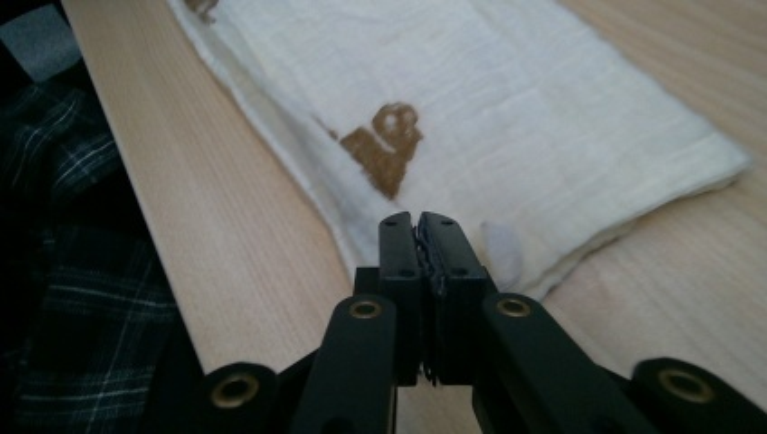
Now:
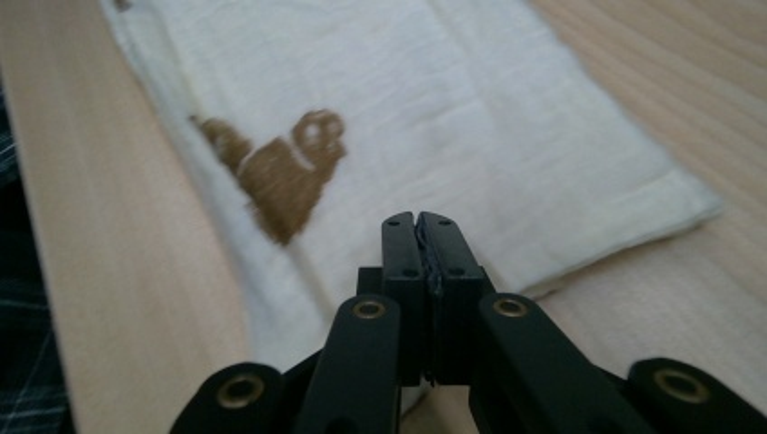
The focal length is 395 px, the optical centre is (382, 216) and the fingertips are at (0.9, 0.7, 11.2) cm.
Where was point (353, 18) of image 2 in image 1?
[413, 28]
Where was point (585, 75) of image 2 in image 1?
[628, 62]
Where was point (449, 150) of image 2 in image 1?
[515, 130]
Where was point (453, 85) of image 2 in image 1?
[510, 77]
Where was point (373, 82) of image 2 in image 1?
[438, 78]
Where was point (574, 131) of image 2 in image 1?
[623, 107]
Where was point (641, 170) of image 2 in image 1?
[686, 133]
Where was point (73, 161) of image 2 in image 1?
[170, 157]
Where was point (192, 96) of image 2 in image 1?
[276, 96]
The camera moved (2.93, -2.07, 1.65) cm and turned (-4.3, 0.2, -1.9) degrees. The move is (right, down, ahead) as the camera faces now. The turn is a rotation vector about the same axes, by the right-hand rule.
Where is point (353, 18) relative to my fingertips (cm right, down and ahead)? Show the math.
In image 1: (413, 28)
Lens distortion: small
Without the rotation = (413, 28) rotated by (4.3, -0.2, 1.9) degrees = (420, -9)
Shift in x = 420 - 353 = 67 px
Pixels from centre = 420 - 382 = 38 px
Depth = (focal length × move right - pixels from centre × move ahead) / shift = (395 × 2.93 - 38 × 1.65) / 67 = (1157.35 - 62.7) / 67 = 1094.65 / 67 = 16.3 cm
Right of the camera = (x - centre x) × depth / focal length = (353 - 382) × 16.3 / 395 = -1.2 cm
Down from the camera = (y - centre y) × depth / focal length = (18 - 216) × 16.3 / 395 = -8.2 cm
From the fingertips = (right, down, depth) - fingertips = (-1.2, -8.2, 16.3) - (0.9, 0.7, 11.2) = (-2.1, -8.9, 5.1) cm
If I closed now, would that point be between the fingertips? no
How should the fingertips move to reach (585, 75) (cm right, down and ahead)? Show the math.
In image 1: (628, 62)
Lens distortion: small
Without the rotation = (628, 62) rotated by (4.3, -0.2, 1.9) degrees = (640, 36)
Shift in x = 640 - 585 = 55 px
Pixels from centre = 640 - 382 = 258 px
Depth = (focal length × move right - pixels from centre × move ahead) / shift = (395 × 2.93 - 258 × 1.65) / 55 = (1157.35 - 425.7) / 55 = 731.65 / 55 = 13.3 cm
Right of the camera = (x - centre x) × depth / focal length = (585 - 382) × 13.3 / 395 = 6.8 cm
Down from the camera = (y - centre y) × depth / focal length = (75 - 216) × 13.3 / 395 = -4.7 cm
From the fingertips = (right, down, depth) - fingertips = (6.8, -4.7, 13.3) - (0.9, 0.7, 11.2) = (5.9, -5.4, 2.1) cm
If I closed now, would that point be between the fingertips? no
